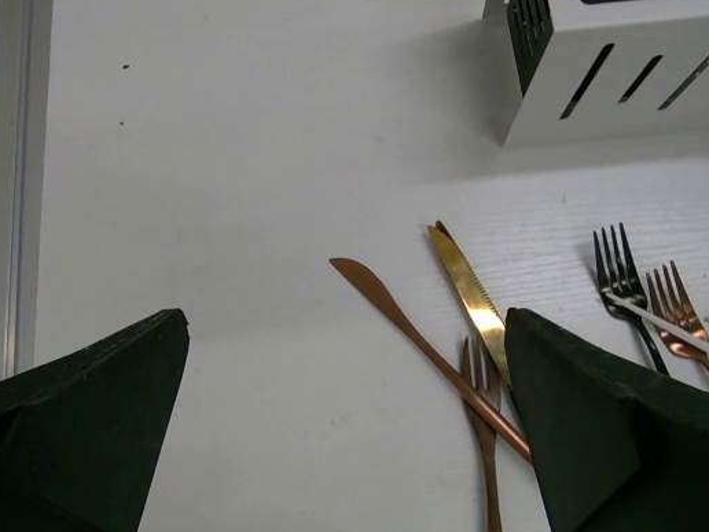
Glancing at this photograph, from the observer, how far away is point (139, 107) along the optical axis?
402mm

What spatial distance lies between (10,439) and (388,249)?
29.6cm

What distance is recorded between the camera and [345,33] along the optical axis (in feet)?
1.328

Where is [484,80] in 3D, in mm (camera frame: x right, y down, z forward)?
(94, -135, 387)

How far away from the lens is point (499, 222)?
361mm

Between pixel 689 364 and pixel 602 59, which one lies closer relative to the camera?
pixel 602 59

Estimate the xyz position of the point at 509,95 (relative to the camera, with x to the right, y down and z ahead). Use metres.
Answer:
(0.111, -0.122, 0.383)

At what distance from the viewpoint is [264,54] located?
0.406 metres

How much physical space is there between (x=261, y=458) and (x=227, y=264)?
128mm

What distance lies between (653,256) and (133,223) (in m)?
0.354

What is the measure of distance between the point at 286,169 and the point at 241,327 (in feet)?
0.377

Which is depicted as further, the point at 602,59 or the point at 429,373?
the point at 429,373

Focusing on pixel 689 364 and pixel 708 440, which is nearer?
pixel 708 440

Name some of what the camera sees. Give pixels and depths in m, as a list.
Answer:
- black fork [620, 268]: 0.342 m
- copper fork [675, 309]: 0.334 m
- copper knife [400, 323]: 0.347 m
- gold knife [469, 290]: 0.345 m

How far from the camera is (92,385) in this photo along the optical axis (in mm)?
101

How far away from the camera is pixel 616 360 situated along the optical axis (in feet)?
0.327

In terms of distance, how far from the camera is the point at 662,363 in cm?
32.3

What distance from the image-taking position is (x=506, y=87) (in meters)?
0.384
